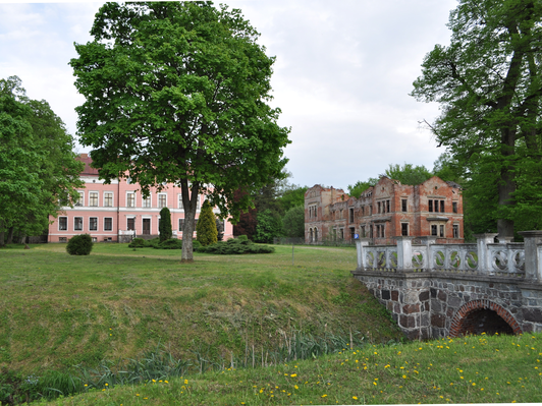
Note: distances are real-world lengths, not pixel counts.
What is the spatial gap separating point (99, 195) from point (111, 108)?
3511 cm

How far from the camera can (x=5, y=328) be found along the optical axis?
944cm

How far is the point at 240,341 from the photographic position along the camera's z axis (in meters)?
9.86

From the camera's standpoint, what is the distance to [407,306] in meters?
11.3

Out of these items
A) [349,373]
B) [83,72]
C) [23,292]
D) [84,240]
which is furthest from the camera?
[84,240]

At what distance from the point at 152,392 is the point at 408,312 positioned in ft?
25.6

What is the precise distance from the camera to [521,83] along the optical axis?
17.2m

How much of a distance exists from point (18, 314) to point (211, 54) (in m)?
10.2

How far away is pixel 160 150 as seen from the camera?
640 inches

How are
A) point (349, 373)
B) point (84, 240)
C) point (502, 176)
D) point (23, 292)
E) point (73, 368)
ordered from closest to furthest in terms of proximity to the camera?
point (349, 373), point (73, 368), point (23, 292), point (502, 176), point (84, 240)

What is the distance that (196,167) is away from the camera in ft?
52.7

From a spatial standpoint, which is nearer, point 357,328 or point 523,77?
point 357,328

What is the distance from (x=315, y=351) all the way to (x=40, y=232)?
2877 cm

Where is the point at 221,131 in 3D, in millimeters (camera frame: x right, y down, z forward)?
(-1968, -2840, 16463)

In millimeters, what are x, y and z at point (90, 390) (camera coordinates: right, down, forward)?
(-3126, 3242, 7156)

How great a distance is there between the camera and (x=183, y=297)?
1129cm

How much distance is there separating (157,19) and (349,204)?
128 feet

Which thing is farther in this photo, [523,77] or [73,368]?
[523,77]

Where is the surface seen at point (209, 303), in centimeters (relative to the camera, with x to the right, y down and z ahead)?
(-165, 270, 1107)

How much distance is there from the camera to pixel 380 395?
17.3ft

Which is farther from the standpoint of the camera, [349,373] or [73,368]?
[73,368]

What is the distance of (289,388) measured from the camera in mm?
5663

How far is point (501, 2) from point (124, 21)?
15142 millimetres
